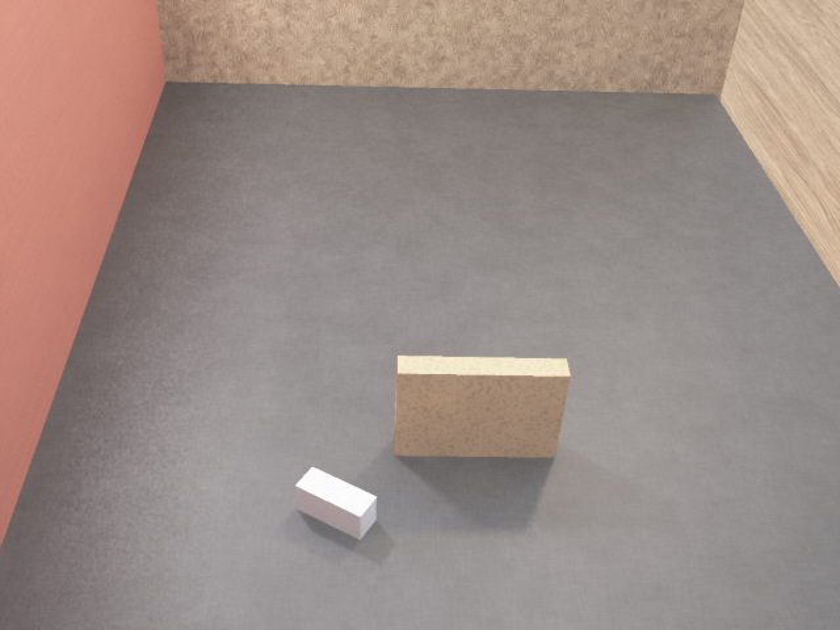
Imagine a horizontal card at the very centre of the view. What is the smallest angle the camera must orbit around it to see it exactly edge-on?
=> roughly 38 deg
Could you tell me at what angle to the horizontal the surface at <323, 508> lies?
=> roughly 90 deg
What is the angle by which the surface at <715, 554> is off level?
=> roughly 0 deg
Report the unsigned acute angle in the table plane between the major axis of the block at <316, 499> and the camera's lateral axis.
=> roughly 29 deg
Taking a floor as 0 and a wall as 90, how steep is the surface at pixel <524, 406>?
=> roughly 90 deg
